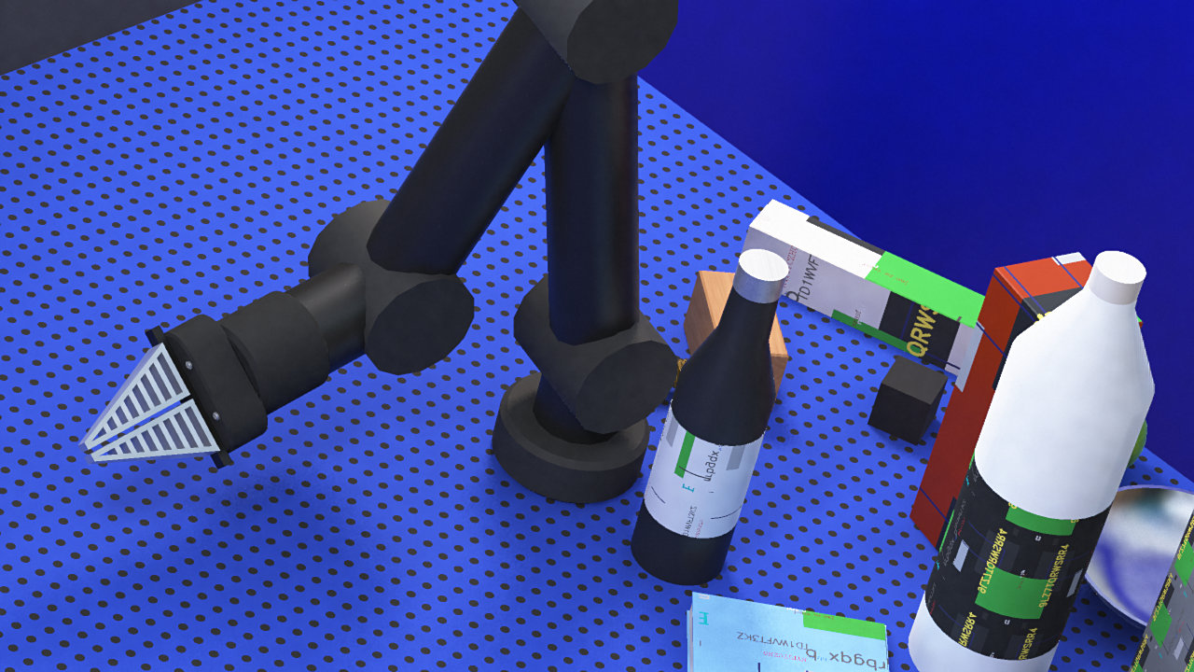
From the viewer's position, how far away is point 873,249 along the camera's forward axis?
2781 mm

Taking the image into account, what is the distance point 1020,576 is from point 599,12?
17.12 inches

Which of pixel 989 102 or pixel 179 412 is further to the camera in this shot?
pixel 989 102

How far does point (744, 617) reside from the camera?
249.7 cm

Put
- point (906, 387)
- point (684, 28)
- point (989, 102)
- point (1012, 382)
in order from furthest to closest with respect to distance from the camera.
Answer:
1. point (684, 28)
2. point (989, 102)
3. point (906, 387)
4. point (1012, 382)

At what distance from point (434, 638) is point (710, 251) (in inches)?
18.55

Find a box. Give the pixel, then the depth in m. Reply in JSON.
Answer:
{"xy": [868, 287], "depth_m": 2.756}

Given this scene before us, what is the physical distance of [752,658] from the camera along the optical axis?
2.469 meters

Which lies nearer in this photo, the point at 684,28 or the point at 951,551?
the point at 951,551

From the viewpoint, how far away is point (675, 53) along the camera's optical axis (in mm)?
3380

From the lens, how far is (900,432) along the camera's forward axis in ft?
8.832

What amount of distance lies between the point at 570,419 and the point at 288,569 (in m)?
0.210

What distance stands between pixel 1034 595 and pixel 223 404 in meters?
0.498

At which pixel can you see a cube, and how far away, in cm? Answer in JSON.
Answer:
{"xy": [908, 400], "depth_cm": 267.6}

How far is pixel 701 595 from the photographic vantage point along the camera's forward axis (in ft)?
8.214

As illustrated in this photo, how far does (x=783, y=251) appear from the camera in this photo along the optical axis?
9.094 ft

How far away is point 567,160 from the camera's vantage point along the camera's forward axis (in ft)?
7.885

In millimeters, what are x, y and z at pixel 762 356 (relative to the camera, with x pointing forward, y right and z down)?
(2444, 99, 12)

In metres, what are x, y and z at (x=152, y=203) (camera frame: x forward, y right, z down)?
(2.721, -0.296, -0.089)
